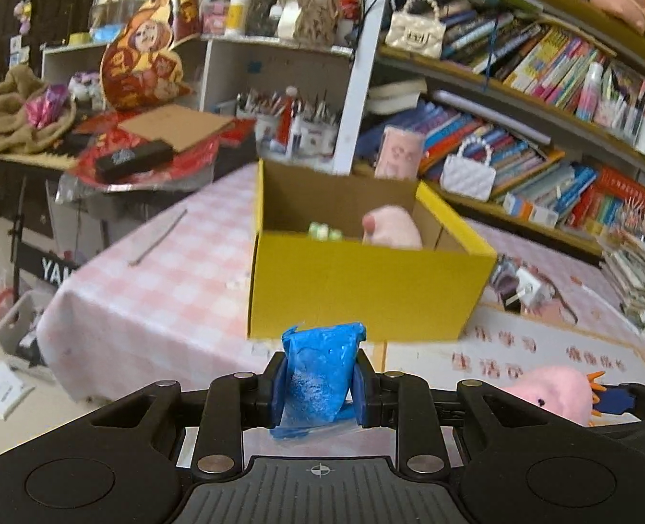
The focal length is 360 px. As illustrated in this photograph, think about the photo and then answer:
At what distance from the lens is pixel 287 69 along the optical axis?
1.02 m

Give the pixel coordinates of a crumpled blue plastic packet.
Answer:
(319,374)

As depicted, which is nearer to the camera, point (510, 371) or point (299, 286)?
point (299, 286)

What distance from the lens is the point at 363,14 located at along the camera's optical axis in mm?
639

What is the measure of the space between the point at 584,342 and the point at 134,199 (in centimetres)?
82.7

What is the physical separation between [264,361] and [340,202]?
0.27 metres

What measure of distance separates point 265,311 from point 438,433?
0.891ft

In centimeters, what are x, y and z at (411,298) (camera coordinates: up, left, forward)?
(-3.6, -8.9, 34.8)

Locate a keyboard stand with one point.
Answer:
[18,233]

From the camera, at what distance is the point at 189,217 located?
1.774 ft

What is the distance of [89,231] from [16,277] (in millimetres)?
370

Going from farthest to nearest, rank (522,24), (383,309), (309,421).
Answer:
(522,24) > (383,309) > (309,421)

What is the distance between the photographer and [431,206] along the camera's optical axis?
477 millimetres

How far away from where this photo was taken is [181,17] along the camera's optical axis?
2.409 feet

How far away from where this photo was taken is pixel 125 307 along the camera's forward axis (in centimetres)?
34.4

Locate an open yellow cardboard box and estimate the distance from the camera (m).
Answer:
(360, 287), 0.329 m

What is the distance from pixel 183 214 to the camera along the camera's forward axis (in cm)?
54.4

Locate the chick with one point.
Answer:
(552, 395)

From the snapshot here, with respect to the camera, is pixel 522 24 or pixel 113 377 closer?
pixel 113 377

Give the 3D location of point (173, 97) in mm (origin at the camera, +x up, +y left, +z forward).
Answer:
(464, 415, 870)

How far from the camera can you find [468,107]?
741mm
